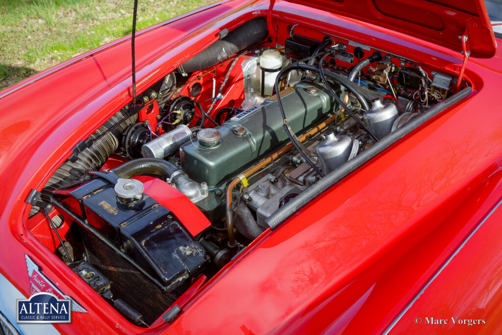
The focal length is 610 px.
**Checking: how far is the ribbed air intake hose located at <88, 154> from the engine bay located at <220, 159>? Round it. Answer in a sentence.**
The ribbed air intake hose located at <88, 154> and the engine bay located at <220, 159> are 0.4 m apart.

